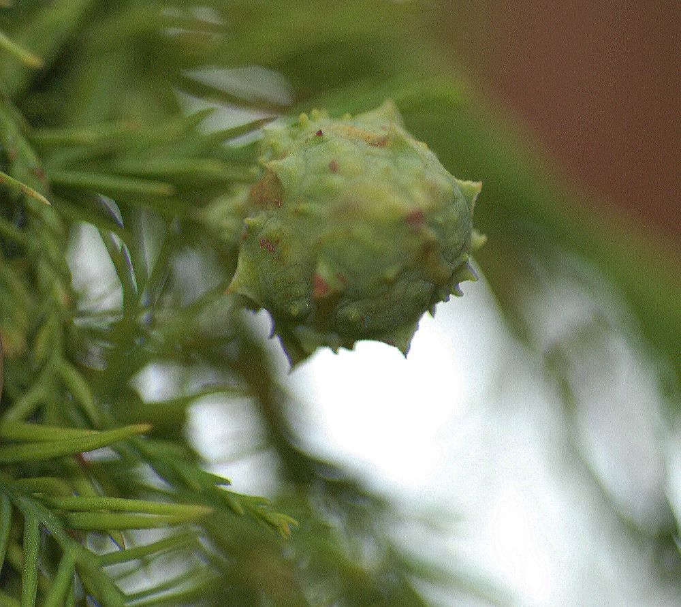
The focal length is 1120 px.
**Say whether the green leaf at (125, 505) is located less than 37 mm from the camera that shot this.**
no

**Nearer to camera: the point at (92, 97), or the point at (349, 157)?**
The closer one is the point at (349, 157).

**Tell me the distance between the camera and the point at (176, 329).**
Roughly 111 mm from the viewpoint.

